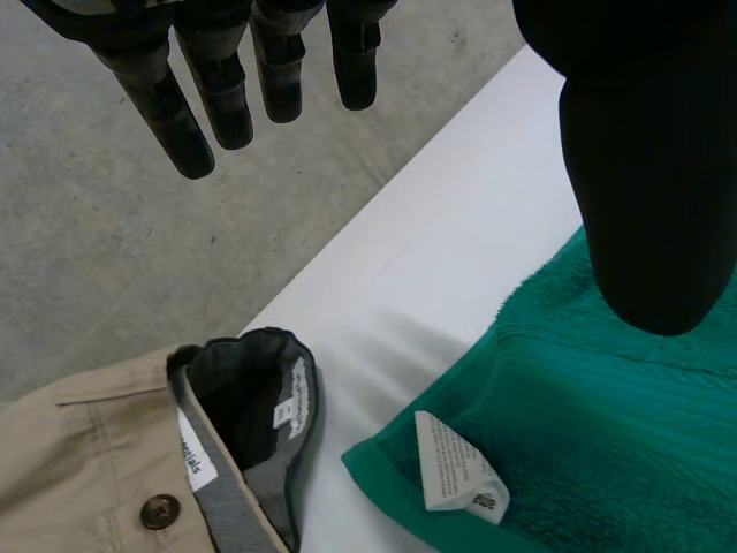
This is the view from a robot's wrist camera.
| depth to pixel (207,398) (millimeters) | 305 |
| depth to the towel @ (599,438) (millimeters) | 153 |
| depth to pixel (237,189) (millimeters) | 495 |
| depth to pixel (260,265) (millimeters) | 528 |
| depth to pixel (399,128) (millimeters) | 567 |
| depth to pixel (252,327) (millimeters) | 512 |
